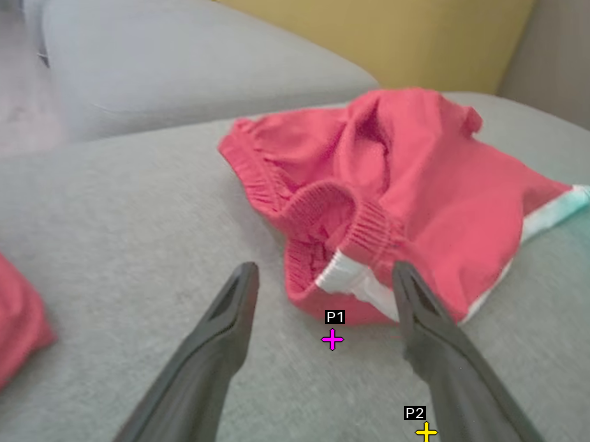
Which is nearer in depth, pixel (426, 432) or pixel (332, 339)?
pixel (426, 432)
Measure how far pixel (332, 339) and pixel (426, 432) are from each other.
about 57 mm
